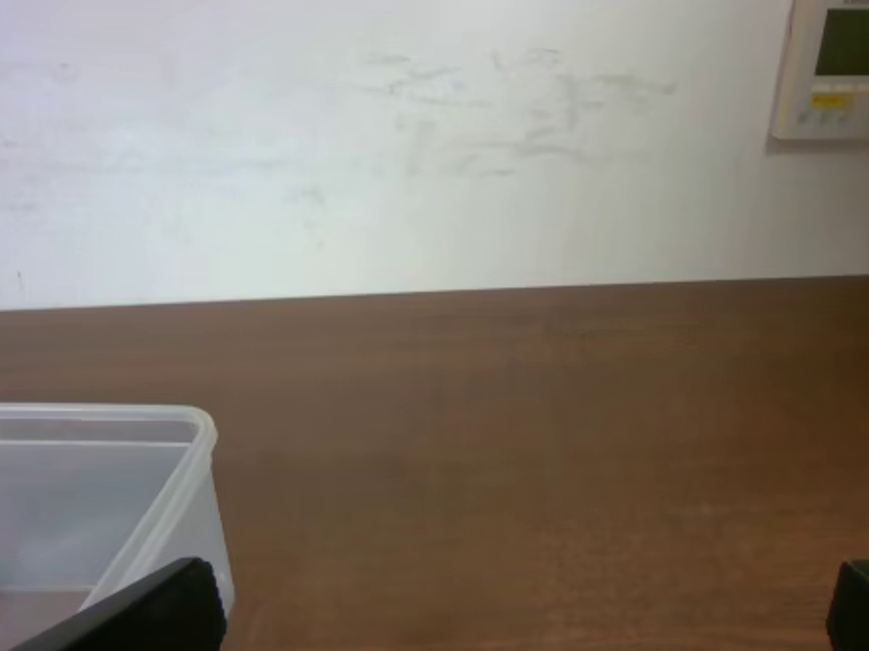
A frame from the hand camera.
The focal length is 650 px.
the container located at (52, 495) approach depth from fingertips: 15.5cm.
L/R of the container w.r.t. gripper: Left.
